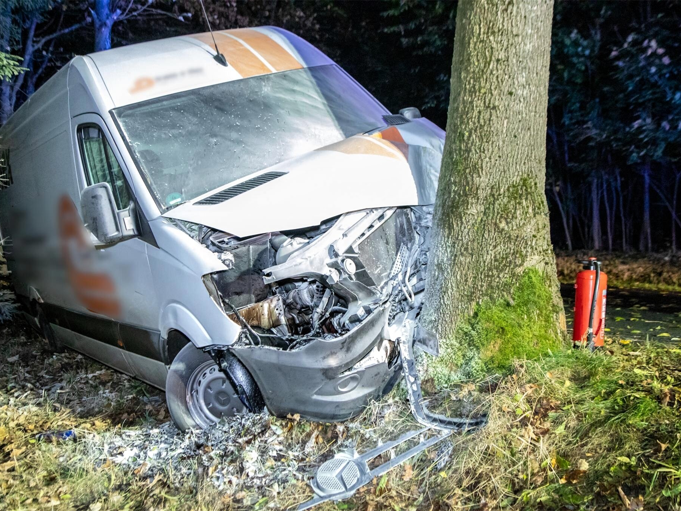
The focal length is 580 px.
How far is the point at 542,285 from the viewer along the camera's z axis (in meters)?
3.76

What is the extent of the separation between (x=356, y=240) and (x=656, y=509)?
2.14 m

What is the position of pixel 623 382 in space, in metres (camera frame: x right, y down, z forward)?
(1.61, 0.72, 3.35)

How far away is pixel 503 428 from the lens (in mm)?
3244

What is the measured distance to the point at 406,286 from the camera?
4.09 metres

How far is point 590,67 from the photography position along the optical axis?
978cm

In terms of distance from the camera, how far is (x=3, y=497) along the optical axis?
3741 mm

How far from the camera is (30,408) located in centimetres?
498

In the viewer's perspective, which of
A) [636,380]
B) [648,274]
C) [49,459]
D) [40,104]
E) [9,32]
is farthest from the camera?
[9,32]

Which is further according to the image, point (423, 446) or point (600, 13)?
point (600, 13)

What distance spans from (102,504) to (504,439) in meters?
2.46

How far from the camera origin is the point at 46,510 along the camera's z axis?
141 inches

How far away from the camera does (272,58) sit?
505 cm

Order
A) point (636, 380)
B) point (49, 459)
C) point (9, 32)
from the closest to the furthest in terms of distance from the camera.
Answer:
point (636, 380)
point (49, 459)
point (9, 32)

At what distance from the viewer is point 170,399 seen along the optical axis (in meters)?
4.00

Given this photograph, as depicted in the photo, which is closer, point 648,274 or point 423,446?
point 423,446

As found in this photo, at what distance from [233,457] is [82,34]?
52.3 ft

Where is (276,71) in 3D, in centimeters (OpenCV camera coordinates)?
(-54, -155, 494)

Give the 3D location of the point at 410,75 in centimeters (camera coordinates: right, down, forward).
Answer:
(156, -398, 1297)

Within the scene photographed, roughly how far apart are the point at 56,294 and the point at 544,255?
15.0 feet

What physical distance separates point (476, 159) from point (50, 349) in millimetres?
5654

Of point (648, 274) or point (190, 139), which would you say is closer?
point (190, 139)

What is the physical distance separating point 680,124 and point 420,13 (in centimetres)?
527
